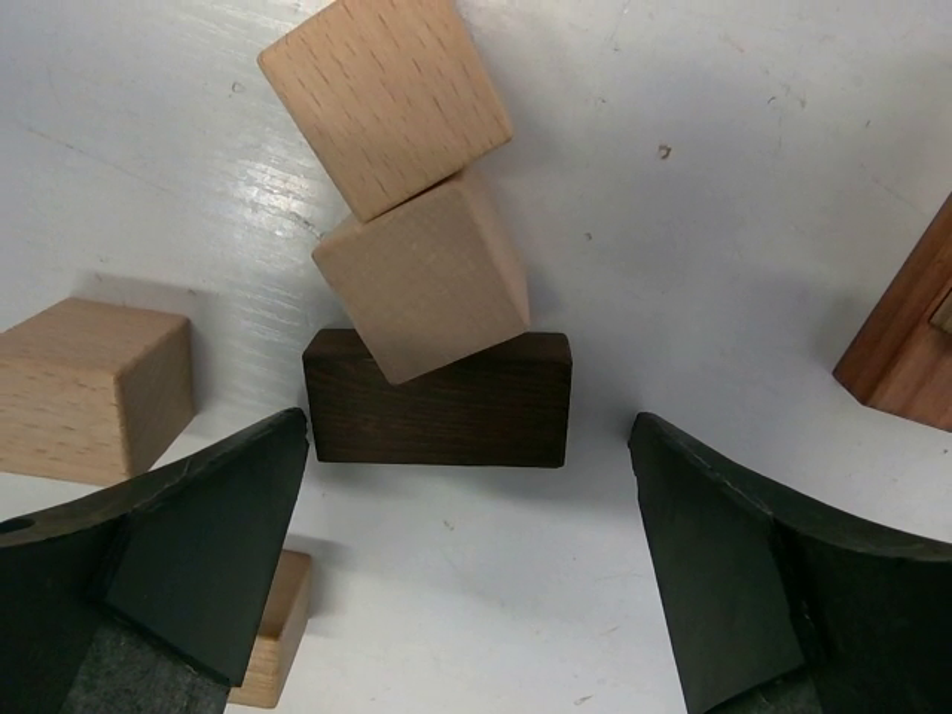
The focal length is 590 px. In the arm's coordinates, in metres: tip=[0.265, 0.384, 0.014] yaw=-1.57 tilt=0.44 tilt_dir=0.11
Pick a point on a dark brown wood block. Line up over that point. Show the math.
Dark brown wood block: pixel (439, 399)
Where the gripper would land: (466, 426)
Offset right in the image ~ -0.004 m
Offset up in the image ~ 0.016 m
Image right, in the arm's axes = (cos(yaw), sin(yaw)) = (cos(-1.57), sin(-1.57)) = (0.001, -1.000)
Image up, in the arm's axes = (-sin(yaw), cos(yaw)) = (1.000, 0.001)
Move = offset right * image right + offset up * image up = -0.004 * (0.001, -1.000) + 0.016 * (1.000, 0.001) = (0.016, 0.004) m
Target = tip + move = (0.265, 0.384) + (0.016, 0.004) = (0.281, 0.388) m
Length of the move = sqrt(0.016**2 + 0.004**2) = 0.016 m
Lined up before moving (within 0.02 m)? 0.016 < 0.02, so yes
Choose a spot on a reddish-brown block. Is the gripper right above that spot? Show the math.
Reddish-brown block: pixel (908, 335)
Where the gripper would land: (466, 426)
Offset right in the image ~ 0.095 m
Offset up in the image ~ 0.031 m
Image right, in the arm's axes = (cos(yaw), sin(yaw)) = (cos(-1.57), sin(-1.57)) = (0.001, -1.000)
Image up, in the arm's axes = (-sin(yaw), cos(yaw)) = (1.000, 0.001)
Move = offset right * image right + offset up * image up = 0.095 * (0.001, -1.000) + 0.031 * (1.000, 0.001) = (0.031, -0.095) m
Target = tip + move = (0.265, 0.384) + (0.031, -0.095) = (0.296, 0.289) m
Length of the move = sqrt(0.031**2 + (-0.095)**2) = 0.100 m
Lined up (within 0.02 m)? 0.100 >= 0.02, so no
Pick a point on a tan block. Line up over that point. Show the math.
Tan block: pixel (421, 278)
Where the gripper would land: (466, 426)
Offset right in the image ~ -0.004 m
Offset up in the image ~ 0.048 m
Image right, in the arm's axes = (cos(yaw), sin(yaw)) = (cos(-1.57), sin(-1.57)) = (0.001, -1.000)
Image up, in the arm's axes = (-sin(yaw), cos(yaw)) = (1.000, 0.001)
Move = offset right * image right + offset up * image up = -0.004 * (0.001, -1.000) + 0.048 * (1.000, 0.001) = (0.048, 0.004) m
Target = tip + move = (0.265, 0.384) + (0.048, 0.004) = (0.313, 0.388) m
Length of the move = sqrt(0.048**2 + 0.004**2) = 0.048 m
Lined up before moving (within 0.02 m)? 0.048 >= 0.02, so no
